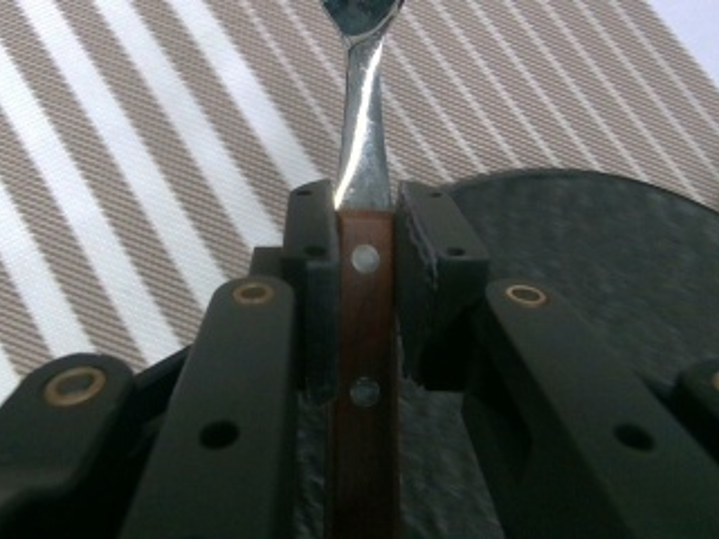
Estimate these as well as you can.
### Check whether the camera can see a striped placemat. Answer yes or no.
Yes

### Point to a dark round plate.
(x=616, y=259)

